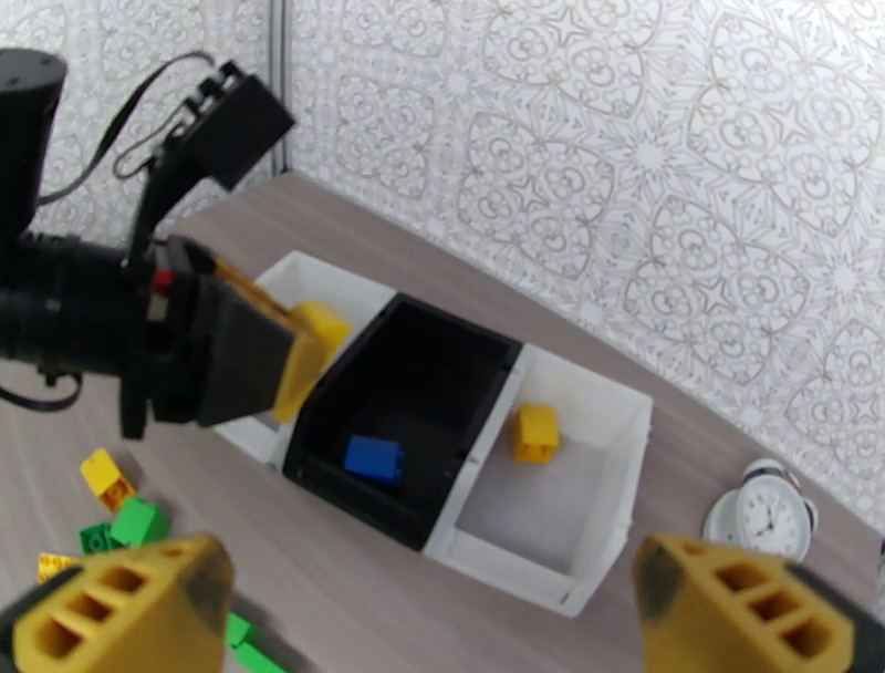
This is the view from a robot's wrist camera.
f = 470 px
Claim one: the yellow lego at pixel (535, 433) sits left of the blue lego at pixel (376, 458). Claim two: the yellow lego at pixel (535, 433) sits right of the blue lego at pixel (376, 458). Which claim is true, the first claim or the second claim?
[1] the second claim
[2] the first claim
1
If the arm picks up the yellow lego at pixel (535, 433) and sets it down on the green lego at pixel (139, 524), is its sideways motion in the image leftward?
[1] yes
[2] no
1
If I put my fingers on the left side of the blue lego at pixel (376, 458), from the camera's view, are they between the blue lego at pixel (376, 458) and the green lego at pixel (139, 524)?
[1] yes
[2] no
1
